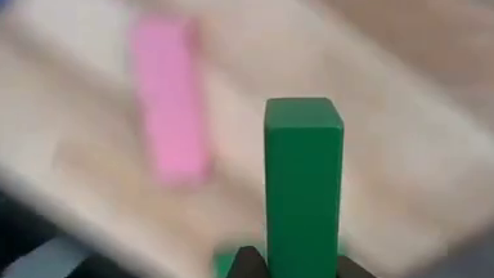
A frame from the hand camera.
Q: What's the actual width across the pink block near x=170, y=97 in centimetres? Reply in plain English.
A: Best guess: 3.0 centimetres.
Q: For this image, determine the depth of the green block near x=305, y=200. Answer in centimetres. Reply in plain English.
A: Somewhere near 8.5 centimetres.
Q: Please tell me how long the pink block near x=170, y=97 is. Answer in centimetres. Reply in plain English.
A: It measures roughly 8.5 centimetres.
Q: Quick one: depth of the pink block near x=170, y=97 in centimetres? Reply in plain English.
A: Somewhere near 19.6 centimetres.
